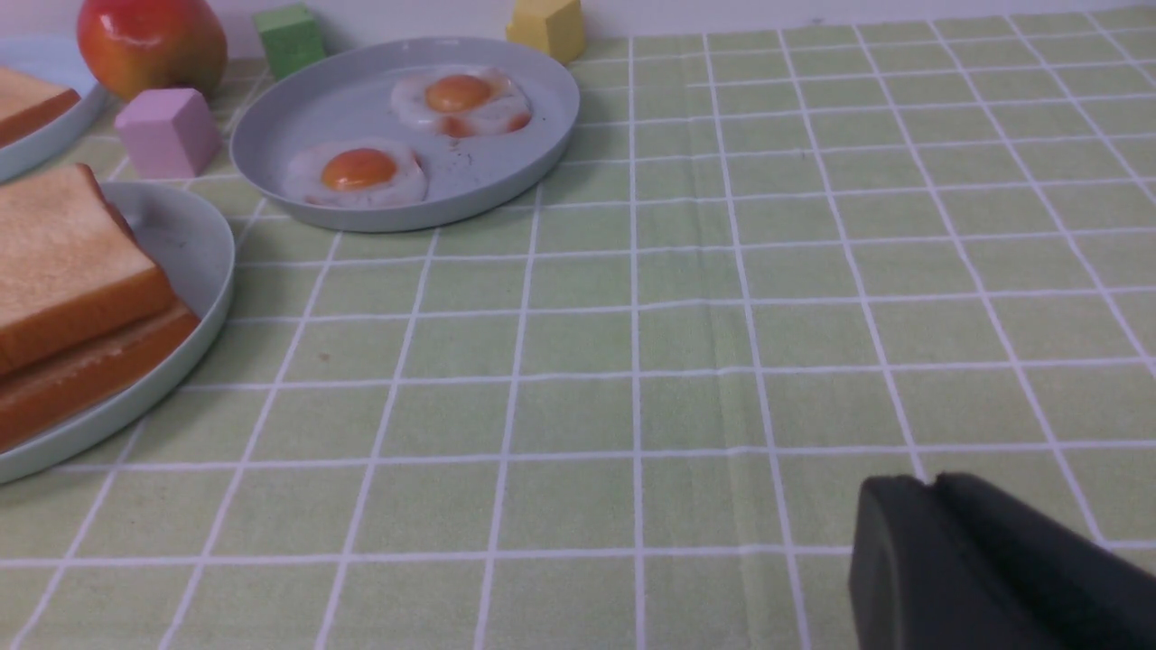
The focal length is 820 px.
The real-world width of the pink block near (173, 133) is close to 48 mm.
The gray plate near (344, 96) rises 19 mm from the table.
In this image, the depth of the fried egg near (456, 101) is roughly 473 mm.
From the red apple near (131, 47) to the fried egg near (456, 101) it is 181 mm.
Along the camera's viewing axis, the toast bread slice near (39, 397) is 308 mm out.
